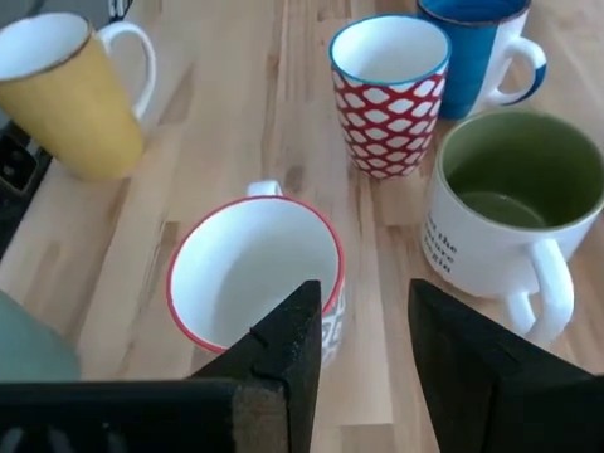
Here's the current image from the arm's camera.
Comparing the red-and-white patterned mug @ (390, 49) with the yellow mug @ (38, 43), which one lies farther from the fingertips of the gripper?
Answer:
yellow mug
If the robot picked up the red-rimmed white mug @ (262, 246), would it need to carry it left or right to reach the red-and-white patterned mug @ (390, 49)?
Answer:
right
Up or down in the image: which way must the red-rimmed white mug @ (262, 246) move to reach the yellow mug @ (38, 43)?
Answer:
up
If the gripper travels 6 centimetres the way it's pointing, do its fingertips stop short of the point level with the red-rimmed white mug @ (262, 246)? Yes or no?
Answer:
Yes.
